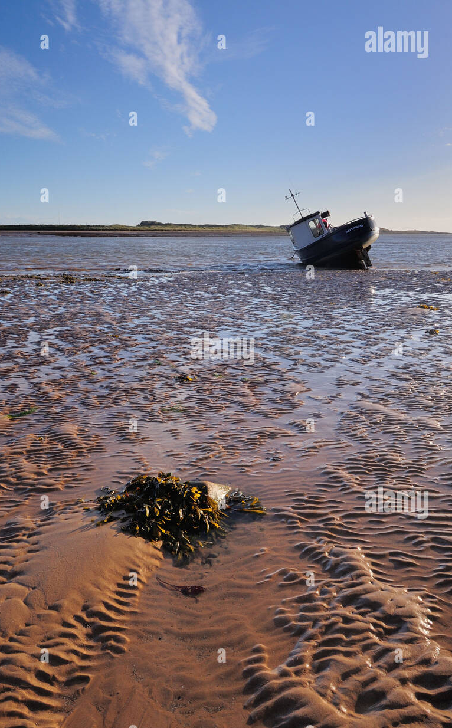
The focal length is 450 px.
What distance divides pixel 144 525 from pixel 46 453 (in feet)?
8.59

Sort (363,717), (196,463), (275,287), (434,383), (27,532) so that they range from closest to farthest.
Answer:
(363,717)
(27,532)
(196,463)
(434,383)
(275,287)

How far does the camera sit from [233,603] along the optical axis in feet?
13.4

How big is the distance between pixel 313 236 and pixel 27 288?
23.6m

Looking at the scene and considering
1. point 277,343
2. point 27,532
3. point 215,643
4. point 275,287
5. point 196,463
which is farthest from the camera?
point 275,287

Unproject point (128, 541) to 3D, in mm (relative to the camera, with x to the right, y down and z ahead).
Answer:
(-1034, 1892, 4781)

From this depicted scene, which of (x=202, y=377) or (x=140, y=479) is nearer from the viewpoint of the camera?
(x=140, y=479)

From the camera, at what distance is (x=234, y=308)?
19908mm

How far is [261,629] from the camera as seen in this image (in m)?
3.78

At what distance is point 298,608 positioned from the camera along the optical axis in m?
3.98

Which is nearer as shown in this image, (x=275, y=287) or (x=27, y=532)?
(x=27, y=532)

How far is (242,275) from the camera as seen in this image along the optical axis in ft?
111

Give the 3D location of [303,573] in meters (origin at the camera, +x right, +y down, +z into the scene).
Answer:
(0.75, 2.04, 4.38)

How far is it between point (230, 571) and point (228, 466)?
2098 mm

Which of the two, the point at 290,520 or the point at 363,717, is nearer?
the point at 363,717

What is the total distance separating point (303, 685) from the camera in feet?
10.7

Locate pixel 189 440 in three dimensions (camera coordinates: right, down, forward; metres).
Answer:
(-0.59, 1.24, 7.30)

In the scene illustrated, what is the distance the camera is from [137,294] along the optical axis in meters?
23.3

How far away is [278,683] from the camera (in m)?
3.28

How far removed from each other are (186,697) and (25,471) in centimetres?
411

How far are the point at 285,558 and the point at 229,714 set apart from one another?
1.71 meters

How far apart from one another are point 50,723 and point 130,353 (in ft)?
31.8

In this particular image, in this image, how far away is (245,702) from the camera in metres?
3.18
